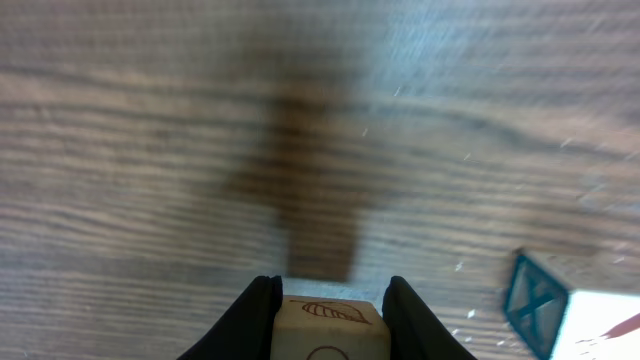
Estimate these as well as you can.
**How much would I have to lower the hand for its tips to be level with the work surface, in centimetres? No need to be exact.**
3

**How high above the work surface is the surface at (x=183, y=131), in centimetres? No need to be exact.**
0

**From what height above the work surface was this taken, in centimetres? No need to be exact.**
12

